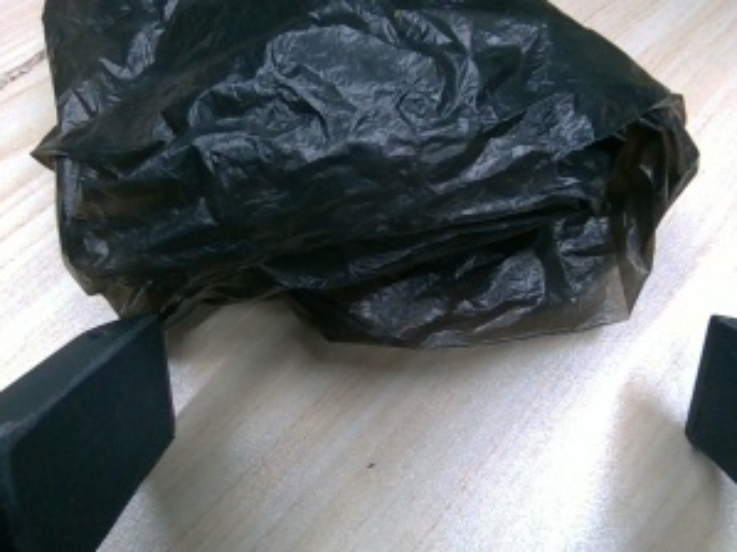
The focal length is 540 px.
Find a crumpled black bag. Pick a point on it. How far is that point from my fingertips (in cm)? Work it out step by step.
Where the fingertips would meet: at (427, 331), depth ≈ 11.4 cm
Crumpled black bag: at (353, 173), depth ≈ 6.8 cm
Ahead = object depth - fingertip depth = 6.8 - 11.4 = -4.6 cm
Right of the fingertips ≈ -1.3 cm
Down from the fingertips ≈ -2.3 cm
Total distance = sqrt(ahead^2 + right^2 + down^2) = sqrt((-4.6)^2 + (-1.3)^2 + (-2.3)^2) = 5.3 cm
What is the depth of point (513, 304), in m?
0.081
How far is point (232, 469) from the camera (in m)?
0.095
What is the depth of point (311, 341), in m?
0.106
